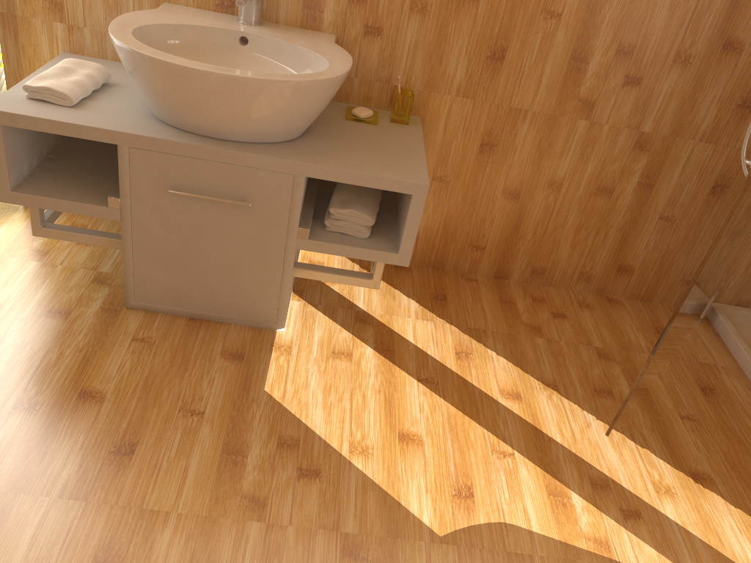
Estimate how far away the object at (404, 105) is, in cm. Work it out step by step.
Opposite edges: (404, 88), (399, 123)
Actual size ≈ 11.1 cm
Apparent size = √((404 − 399)² + (123 − 88)²) = 35 px
Focal length ≈ 650 px
Depth = focal length × actual size / apparent size = 650 × 11.1 / 35 = 206.1 cm
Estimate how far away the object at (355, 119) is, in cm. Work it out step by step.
Opposite edges: (346, 112), (378, 118)
Actual size ≈ 10.2 cm
Apparent size = √((378 − 346)² + (118 − 112)²) = 33 px
Depth = focal length × actual size / apparent size = 650 × 10.2 / 33 = 200.9 cm
